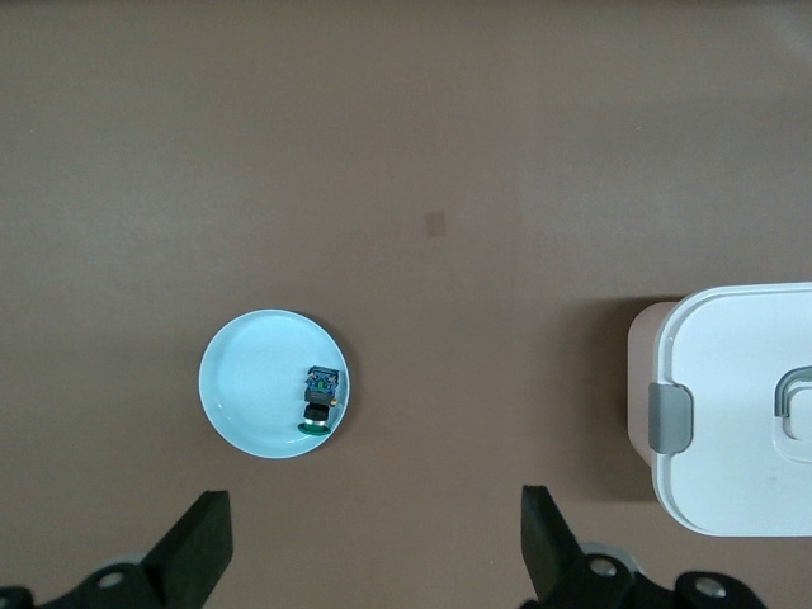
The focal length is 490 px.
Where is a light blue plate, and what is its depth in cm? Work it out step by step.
Pixel: (258, 360)
Edges: (274, 310), (274, 457)
Size in pixels = 457 - 310 = 147 px
Real size ~ 18.3 cm
Depth = focal length * real size / size in pixels = 490 * 18.3 / 147 = 61.0 cm
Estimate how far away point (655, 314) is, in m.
0.506
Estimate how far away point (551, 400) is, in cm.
60.6
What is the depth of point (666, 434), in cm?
45.0
